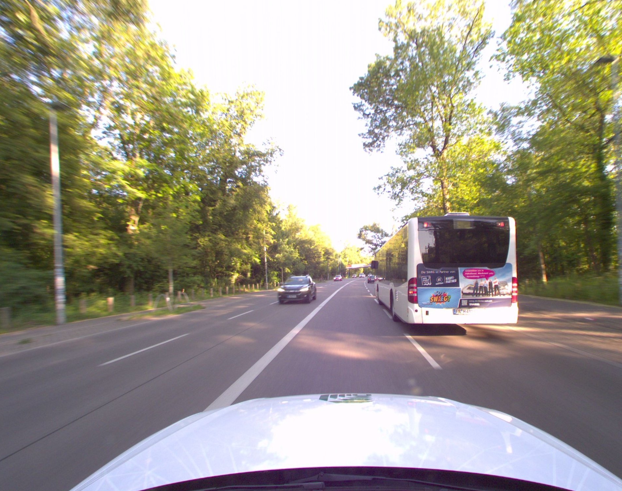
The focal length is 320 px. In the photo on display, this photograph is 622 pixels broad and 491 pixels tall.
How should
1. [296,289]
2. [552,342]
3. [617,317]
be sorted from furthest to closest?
[296,289], [617,317], [552,342]

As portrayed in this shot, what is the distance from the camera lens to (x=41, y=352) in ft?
26.2

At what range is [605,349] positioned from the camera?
5633mm

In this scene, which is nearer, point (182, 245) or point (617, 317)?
point (617, 317)

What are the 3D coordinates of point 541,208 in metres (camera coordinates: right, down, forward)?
(11.80, -1.88, 15.35)

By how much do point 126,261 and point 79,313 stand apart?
692cm

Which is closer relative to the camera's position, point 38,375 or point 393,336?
point 38,375

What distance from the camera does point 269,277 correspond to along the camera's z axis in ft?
156

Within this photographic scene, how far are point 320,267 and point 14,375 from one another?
64444 mm

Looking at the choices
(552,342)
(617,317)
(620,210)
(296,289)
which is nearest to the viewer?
(552,342)

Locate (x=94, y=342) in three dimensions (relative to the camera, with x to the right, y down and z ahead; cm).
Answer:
(-567, 256, 887)

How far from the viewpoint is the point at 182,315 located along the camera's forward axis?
15.0 m

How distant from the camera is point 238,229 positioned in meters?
34.2

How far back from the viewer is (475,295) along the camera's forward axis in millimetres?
6266

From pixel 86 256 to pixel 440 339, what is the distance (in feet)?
67.9

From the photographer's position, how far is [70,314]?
15.5 meters

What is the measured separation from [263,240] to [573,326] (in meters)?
29.4

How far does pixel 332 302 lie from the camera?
18.9 meters

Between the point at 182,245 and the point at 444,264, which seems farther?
the point at 182,245

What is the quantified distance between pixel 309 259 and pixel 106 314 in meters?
52.5

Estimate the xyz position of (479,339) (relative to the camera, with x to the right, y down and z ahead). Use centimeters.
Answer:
(404, 219, 711)

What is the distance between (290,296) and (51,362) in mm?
11677

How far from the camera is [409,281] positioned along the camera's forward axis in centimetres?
713
